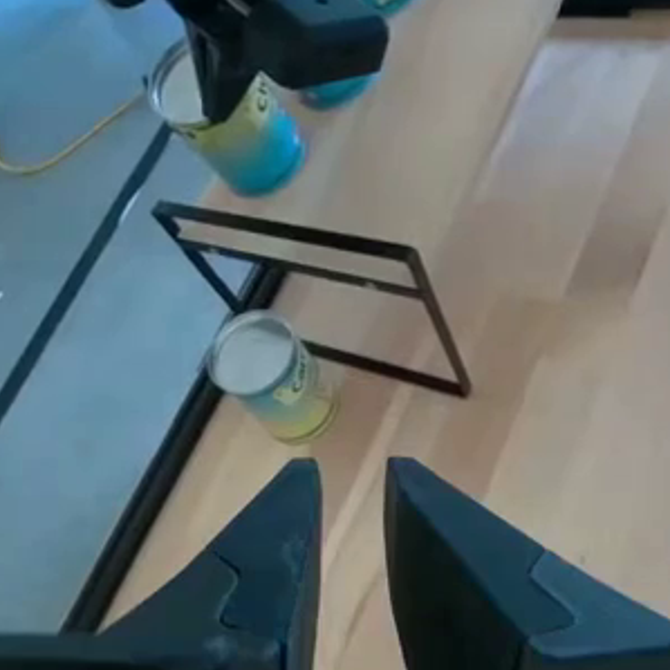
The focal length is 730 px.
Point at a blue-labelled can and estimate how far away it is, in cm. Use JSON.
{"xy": [265, 368], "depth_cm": 51.5}
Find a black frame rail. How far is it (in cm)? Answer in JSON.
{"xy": [171, 213], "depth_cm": 50.8}
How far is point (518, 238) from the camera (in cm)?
59.3
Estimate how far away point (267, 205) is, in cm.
51.2
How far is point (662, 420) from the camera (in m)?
0.486
